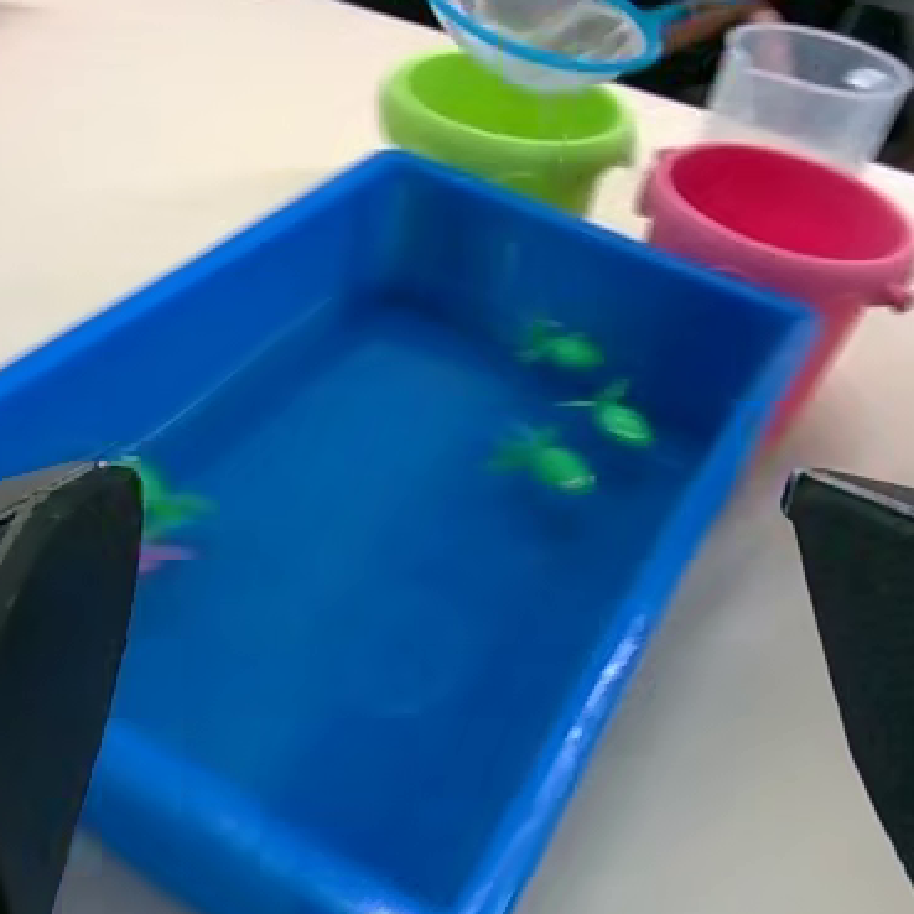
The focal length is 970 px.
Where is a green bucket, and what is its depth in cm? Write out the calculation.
Location: (543, 147)
Edge pixels: (384, 82), (626, 163)
Span in the image = √((626 - 384)² + (163 - 82)²) = 255 px
True span ≈ 10.6 cm
Depth = focal length · true span / span in the image = 970 · 10.6 / 255 = 40.3 cm
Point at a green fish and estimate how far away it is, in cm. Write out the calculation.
Location: (553, 464)
Edge pixels: (505, 442), (594, 473)
Span in the image = √((594 - 505)² + (473 - 442)²) = 94 px
True span ≈ 3.7 cm
Depth = focal length · true span / span in the image = 970 · 3.7 / 94 = 38.2 cm
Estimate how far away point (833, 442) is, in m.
0.405
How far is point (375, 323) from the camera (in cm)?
41.4
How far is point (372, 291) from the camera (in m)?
0.412
